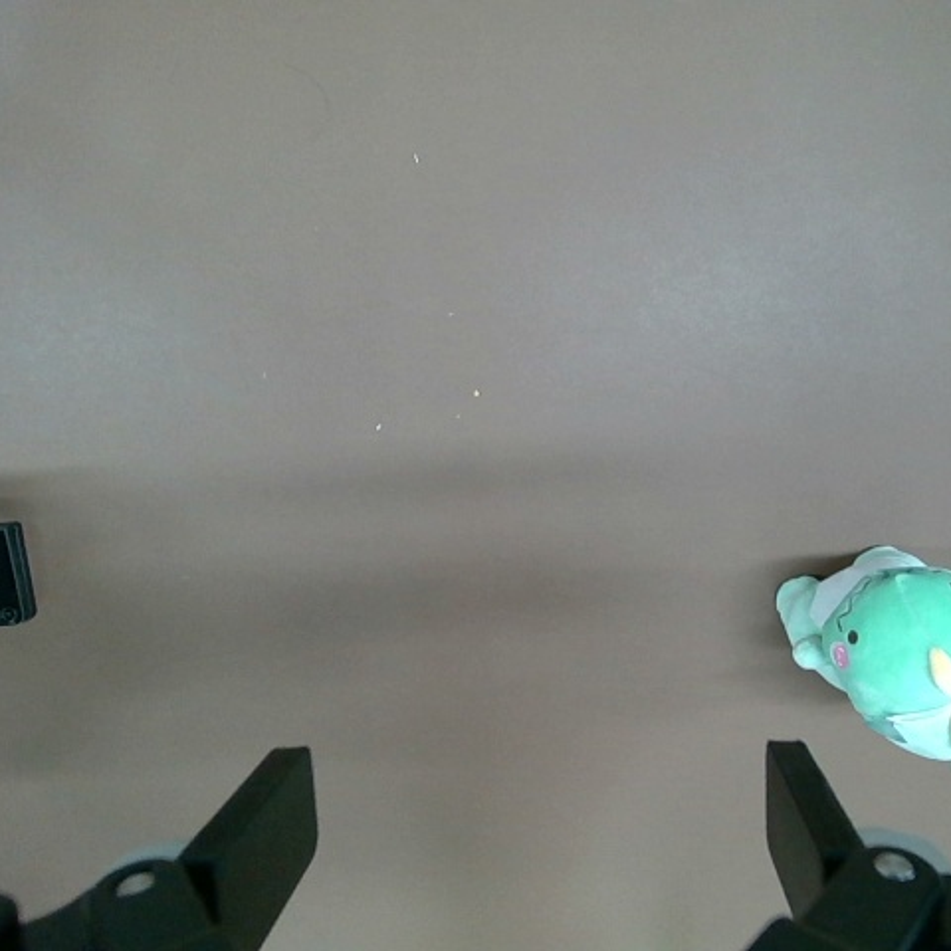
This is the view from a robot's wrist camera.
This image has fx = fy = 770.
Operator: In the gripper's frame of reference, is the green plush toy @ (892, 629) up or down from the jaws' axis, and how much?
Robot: 2.2 inches down
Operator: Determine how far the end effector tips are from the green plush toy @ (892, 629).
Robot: 12.9 inches
